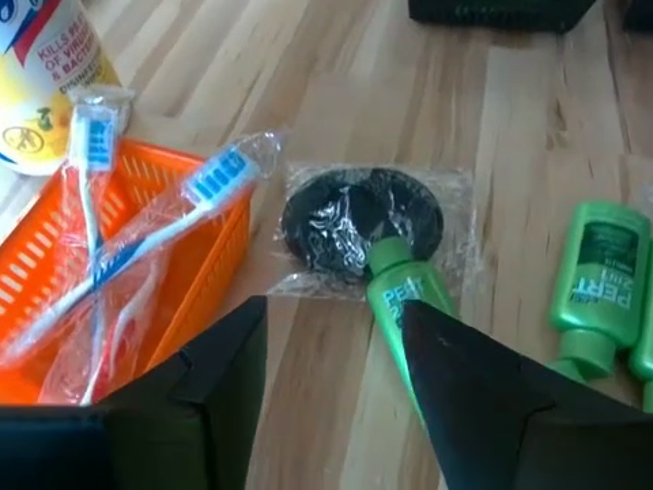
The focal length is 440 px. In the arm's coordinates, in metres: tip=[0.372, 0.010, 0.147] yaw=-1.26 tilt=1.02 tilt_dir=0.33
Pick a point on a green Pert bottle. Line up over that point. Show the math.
Green Pert bottle: pixel (407, 279)
Spot straight below the gripper: (329, 457)
Error right in the image ~ 0.043 m
Error up in the image ~ 0.076 m
Image right, in the arm's axes = (cos(yaw), sin(yaw)) = (cos(-1.26), sin(-1.26)) = (0.306, -0.952)
Image up, in the arm's axes = (-sin(yaw), cos(yaw)) = (0.952, 0.306)
Move = error right * image right + error up * image up = 0.043 * (0.306, -0.952) + 0.076 * (0.952, 0.306) = (0.086, -0.018) m
New position = tip + move = (0.372, 0.010) + (0.086, -0.018) = (0.458, -0.008) m
Length of the move = sqrt(0.086**2 + (-0.018)**2) = 0.088 m
Lined up to begin with (within 0.02 m)? 0.088 >= 0.02, so no
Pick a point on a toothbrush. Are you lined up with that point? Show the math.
Toothbrush: pixel (229, 172)
Spot straight below the gripper: (329, 457)
Error right in the image ~ -0.046 m
Error up in the image ~ 0.113 m
Image right, in the arm's axes = (cos(yaw), sin(yaw)) = (cos(-1.26), sin(-1.26)) = (0.306, -0.952)
Image up, in the arm's axes = (-sin(yaw), cos(yaw)) = (0.952, 0.306)
Move = error right * image right + error up * image up = -0.046 * (0.306, -0.952) + 0.113 * (0.952, 0.306) = (0.093, 0.078) m
New position = tip + move = (0.372, 0.010) + (0.093, 0.078) = (0.465, 0.088) m
Length of the move = sqrt(0.093**2 + 0.078**2) = 0.121 m
Lined up (within 0.02 m)? 0.121 >= 0.02, so no
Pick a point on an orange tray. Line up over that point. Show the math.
Orange tray: pixel (11, 286)
Spot straight below the gripper: (329, 457)
Error right in the image ~ -0.166 m
Error up in the image ~ 0.076 m
Image right, in the arm's axes = (cos(yaw), sin(yaw)) = (cos(-1.26), sin(-1.26)) = (0.306, -0.952)
Image up, in the arm's axes = (-sin(yaw), cos(yaw)) = (0.952, 0.306)
Move = error right * image right + error up * image up = -0.166 * (0.306, -0.952) + 0.076 * (0.952, 0.306) = (0.022, 0.181) m
New position = tip + move = (0.372, 0.010) + (0.022, 0.181) = (0.394, 0.191) m
Length of the move = sqrt(0.022**2 + 0.181**2) = 0.182 m
Lined up to begin with (within 0.02 m)? 0.182 >= 0.02, so no
